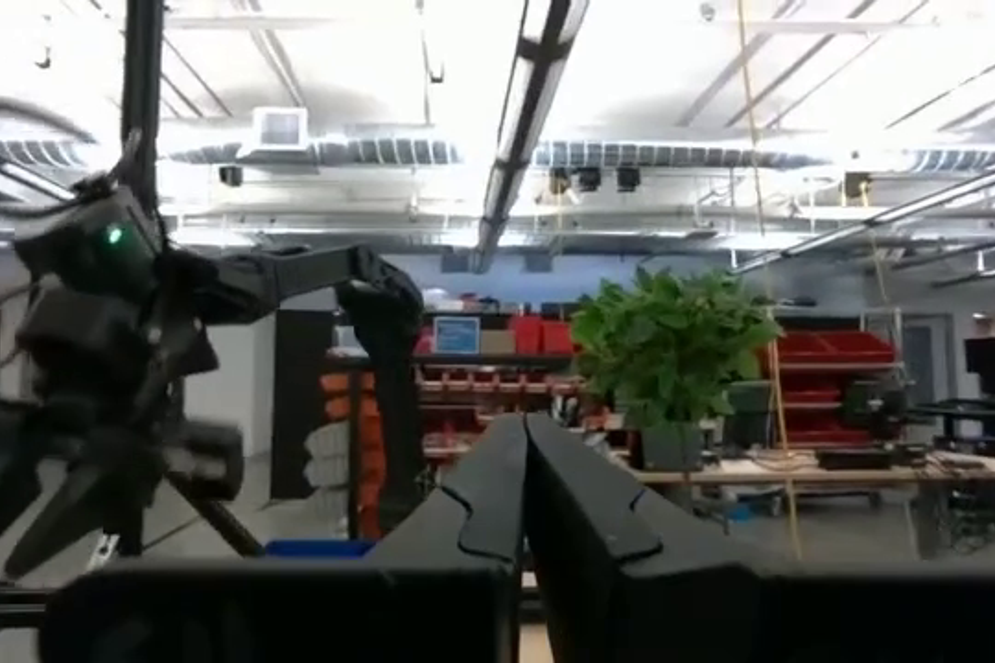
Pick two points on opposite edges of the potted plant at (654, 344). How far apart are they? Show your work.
Actual span ≈ 18.5 cm
Opposite edges: (585, 298), (725, 393)
Span in pixels = √((725 - 585)² + (393 - 298)²) = 169 px
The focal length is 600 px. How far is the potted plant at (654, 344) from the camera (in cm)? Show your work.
Depth = focal length × actual span / span in pixels = 600 × 18.5 / 169 = 65.7 cm
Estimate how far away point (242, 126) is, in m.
4.460
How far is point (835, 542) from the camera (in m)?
3.644
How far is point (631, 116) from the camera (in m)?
4.331
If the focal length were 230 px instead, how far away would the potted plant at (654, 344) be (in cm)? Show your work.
Depth = focal length × actual span / span in pixels = 230 × 18.5 / 169 = 25.2 cm
